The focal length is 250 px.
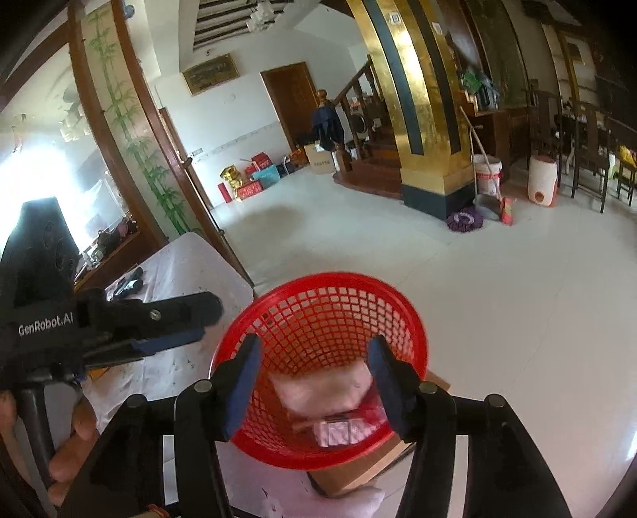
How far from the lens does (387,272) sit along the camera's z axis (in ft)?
4.792

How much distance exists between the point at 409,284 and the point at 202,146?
4166mm

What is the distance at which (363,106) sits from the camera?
2.557 meters

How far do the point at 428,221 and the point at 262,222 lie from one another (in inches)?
71.92

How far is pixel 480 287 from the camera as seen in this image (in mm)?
1107

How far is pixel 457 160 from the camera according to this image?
1.435 meters

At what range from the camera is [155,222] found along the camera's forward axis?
99.7 centimetres

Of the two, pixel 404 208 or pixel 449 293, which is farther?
pixel 404 208

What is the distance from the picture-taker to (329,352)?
31.9cm

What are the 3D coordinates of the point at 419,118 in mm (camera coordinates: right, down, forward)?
(714, -1052, 1290)

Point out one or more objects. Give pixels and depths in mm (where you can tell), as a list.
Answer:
- basket (319, 319): 306 mm
- gold pillar (426, 159): 1482 mm
- crumpled whitish wrapper (327, 387)
- pink patterned packet (339, 432)
- white cloth (179, 271): 544 mm

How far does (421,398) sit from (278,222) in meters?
2.636

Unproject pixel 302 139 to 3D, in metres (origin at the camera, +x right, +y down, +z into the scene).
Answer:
(-0.220, -2.649, 4.270)

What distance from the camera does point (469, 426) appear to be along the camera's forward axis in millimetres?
63

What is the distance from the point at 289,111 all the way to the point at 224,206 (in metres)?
2.267

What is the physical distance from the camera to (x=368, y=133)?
8.978 feet

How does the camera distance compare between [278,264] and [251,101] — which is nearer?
[278,264]

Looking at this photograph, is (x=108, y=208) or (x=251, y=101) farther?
(x=251, y=101)
